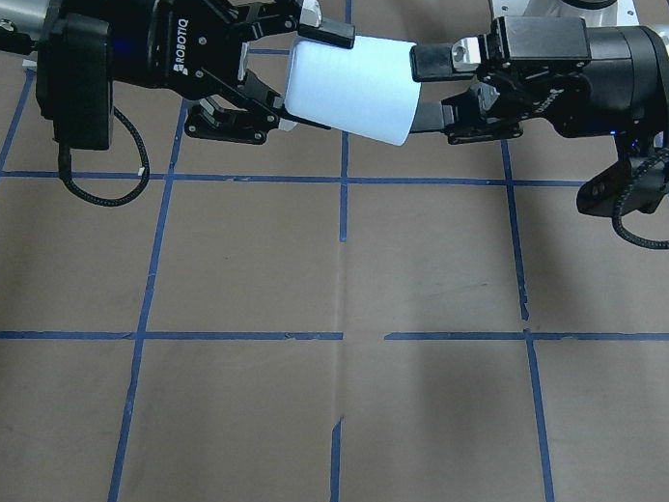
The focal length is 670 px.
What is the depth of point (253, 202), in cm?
94.3
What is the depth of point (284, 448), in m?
0.778
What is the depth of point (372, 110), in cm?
45.8
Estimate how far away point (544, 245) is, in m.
0.936
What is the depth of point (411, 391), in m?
0.822
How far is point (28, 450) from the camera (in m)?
0.767
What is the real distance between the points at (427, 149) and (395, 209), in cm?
11.8
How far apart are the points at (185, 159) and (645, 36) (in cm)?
70.5
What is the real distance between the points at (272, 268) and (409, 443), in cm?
29.0
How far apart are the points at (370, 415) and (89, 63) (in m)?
0.546
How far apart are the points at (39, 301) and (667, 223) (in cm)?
85.7
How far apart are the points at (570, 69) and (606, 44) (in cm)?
3.3
